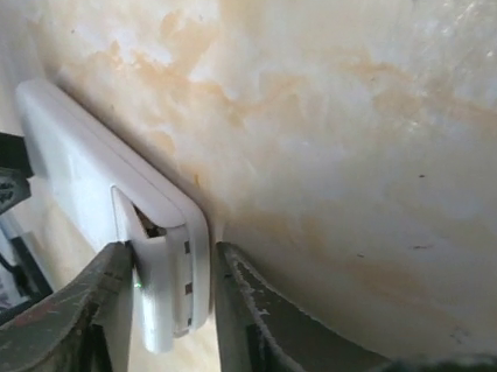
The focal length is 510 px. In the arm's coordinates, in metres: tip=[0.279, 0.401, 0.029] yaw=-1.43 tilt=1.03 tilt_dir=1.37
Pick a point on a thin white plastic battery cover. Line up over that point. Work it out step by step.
Thin white plastic battery cover: at (120, 201)
Spot straight below the gripper: (171, 251)
Error right in the picture ≈ -0.021 m
Error up in the picture ≈ 0.007 m
Picture right, in the arm's axes = (cos(yaw), sin(yaw)) = (cos(-1.43), sin(-1.43)) = (0.140, -0.990)
Picture up, in the arm's axes = (-sin(yaw), cos(yaw)) = (0.990, 0.140)
Move = error right × picture right + error up × picture up = -0.021 × (0.140, -0.990) + 0.007 × (0.990, 0.140) = (0.004, 0.022) m
New position = tip + move = (0.279, 0.401) + (0.004, 0.022) = (0.283, 0.423) m
Distance to move = √(0.004² + 0.022²) = 0.022 m
Lined up to begin with (within 0.02 m)? 0.022 ≥ 0.02, so no
